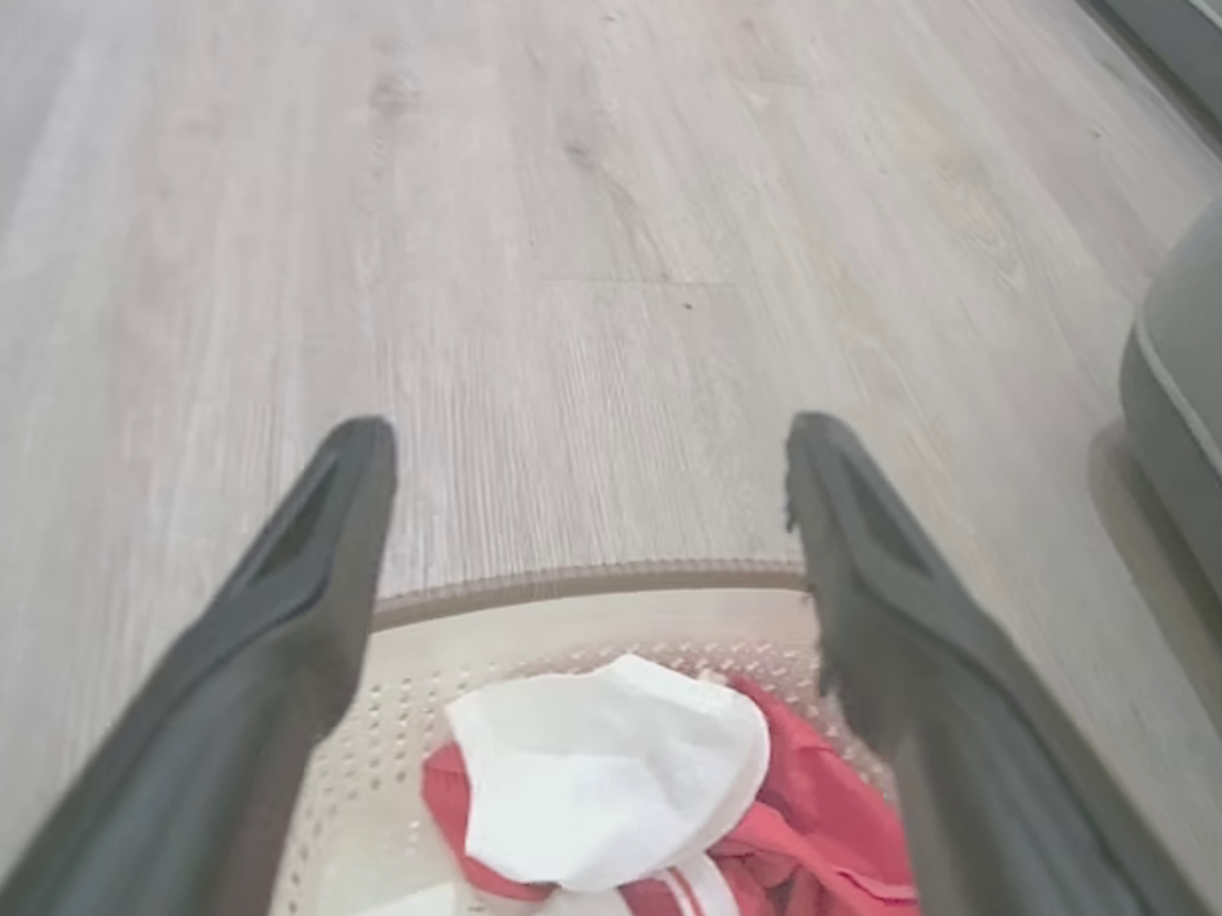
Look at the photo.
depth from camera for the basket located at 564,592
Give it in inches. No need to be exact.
16 inches.

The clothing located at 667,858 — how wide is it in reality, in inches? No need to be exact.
3 inches.

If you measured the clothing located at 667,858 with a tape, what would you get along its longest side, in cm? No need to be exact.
13 centimetres.

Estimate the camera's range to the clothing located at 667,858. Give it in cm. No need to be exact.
40 centimetres.

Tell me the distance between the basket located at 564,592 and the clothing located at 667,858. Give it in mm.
117 millimetres.

